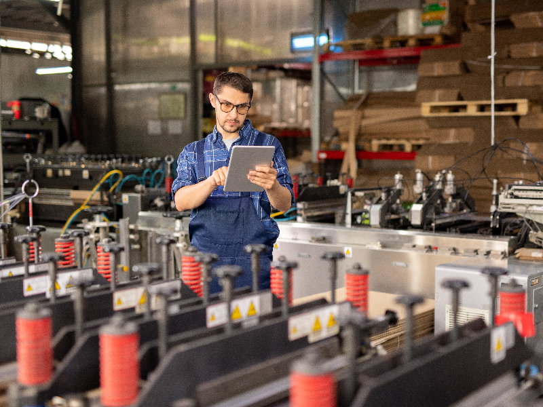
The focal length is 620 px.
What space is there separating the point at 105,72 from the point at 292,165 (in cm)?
389

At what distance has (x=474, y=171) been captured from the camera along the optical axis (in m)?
5.12

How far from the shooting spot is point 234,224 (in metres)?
2.41

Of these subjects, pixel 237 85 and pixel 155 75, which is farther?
pixel 155 75

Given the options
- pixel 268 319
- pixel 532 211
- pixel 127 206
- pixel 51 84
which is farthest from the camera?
pixel 51 84

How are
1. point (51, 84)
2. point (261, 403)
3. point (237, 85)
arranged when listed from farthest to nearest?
1. point (51, 84)
2. point (237, 85)
3. point (261, 403)

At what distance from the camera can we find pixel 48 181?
5688 mm

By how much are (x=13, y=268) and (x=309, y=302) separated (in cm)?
89

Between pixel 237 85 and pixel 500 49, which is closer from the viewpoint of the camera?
pixel 237 85

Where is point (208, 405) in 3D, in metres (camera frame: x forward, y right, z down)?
(1.13, -0.11, 0.37)

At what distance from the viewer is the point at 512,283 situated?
1549mm

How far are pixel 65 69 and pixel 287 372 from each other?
10.6 metres

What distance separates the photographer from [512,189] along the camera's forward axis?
2885 mm

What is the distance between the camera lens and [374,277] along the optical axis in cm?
363

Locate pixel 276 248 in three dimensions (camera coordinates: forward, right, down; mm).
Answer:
(4086, 33, 295)

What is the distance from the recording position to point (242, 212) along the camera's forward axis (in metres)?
2.42

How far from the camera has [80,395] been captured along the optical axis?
1.12 metres

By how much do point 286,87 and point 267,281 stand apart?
18.0ft

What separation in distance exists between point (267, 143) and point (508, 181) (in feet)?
10.3

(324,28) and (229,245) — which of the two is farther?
(324,28)

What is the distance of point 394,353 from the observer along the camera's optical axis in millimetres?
1279

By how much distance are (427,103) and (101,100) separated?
574 cm

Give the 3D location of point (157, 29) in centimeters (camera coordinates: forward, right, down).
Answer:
(896, -164, -250)
